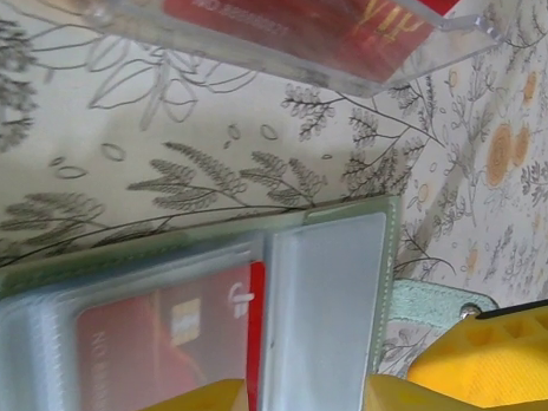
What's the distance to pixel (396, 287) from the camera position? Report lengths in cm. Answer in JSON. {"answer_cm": 20.8}
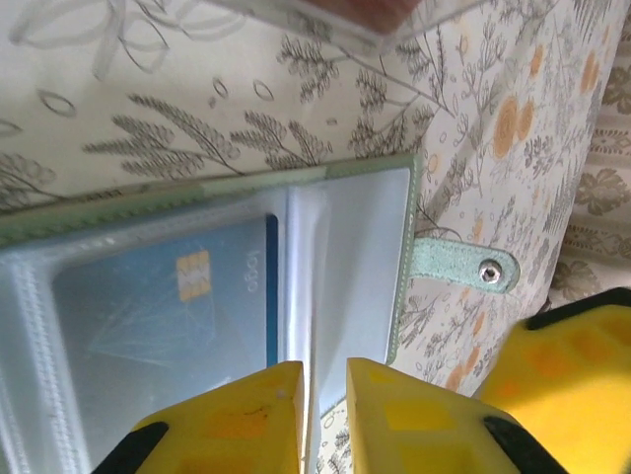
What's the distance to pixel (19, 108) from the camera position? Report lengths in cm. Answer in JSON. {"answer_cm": 6.5}
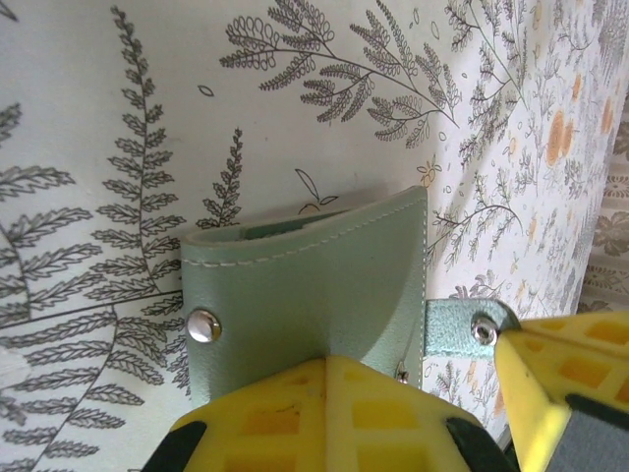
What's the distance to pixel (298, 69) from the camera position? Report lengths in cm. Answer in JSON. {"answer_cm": 8.8}
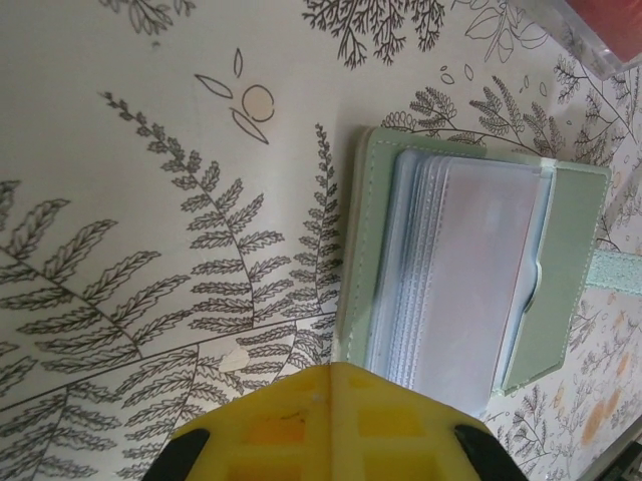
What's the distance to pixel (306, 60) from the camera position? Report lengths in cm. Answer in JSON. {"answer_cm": 8.5}
